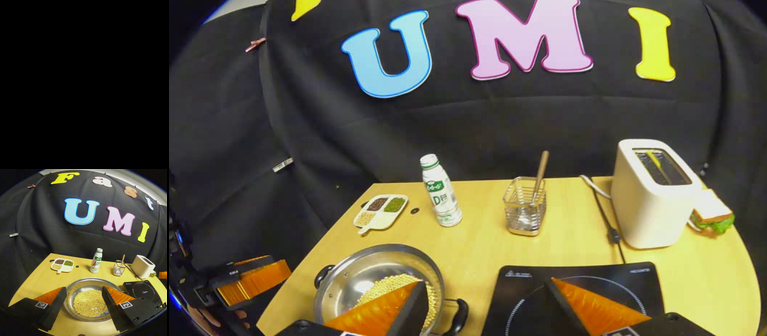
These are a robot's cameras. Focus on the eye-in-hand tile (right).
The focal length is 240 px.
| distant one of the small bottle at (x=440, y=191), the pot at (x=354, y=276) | The small bottle. |
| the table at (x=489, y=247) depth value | 19 inches. |
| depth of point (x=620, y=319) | 3 inches. |
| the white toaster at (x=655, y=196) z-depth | 12 inches. |
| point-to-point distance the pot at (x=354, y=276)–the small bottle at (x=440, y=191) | 12 inches. |
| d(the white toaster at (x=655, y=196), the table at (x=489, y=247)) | 14 inches. |
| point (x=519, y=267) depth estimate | 14 inches. |
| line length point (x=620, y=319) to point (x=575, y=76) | 29 inches. |
